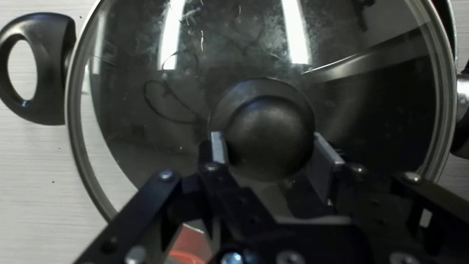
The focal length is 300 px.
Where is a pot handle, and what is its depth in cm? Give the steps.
Location: (45, 29)
Opposite edges: (23, 117), (37, 13)
Apparent size = √((37 - 23)² + (117 - 13)²) = 105 px
True size ≈ 7.6 cm
Depth = focal length · true size / apparent size = 300 · 7.6 / 105 = 21.7 cm
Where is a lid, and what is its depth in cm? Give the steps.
Location: (267, 57)
Opposite edges: (67, 98), (452, 62)
Apparent size = √((452 - 67)² + (98 - 62)²) = 387 px
True size ≈ 26.2 cm
Depth = focal length · true size / apparent size = 300 · 26.2 / 387 = 20.3 cm
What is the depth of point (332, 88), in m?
0.202
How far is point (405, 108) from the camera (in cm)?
20.4
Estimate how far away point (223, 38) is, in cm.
19.9
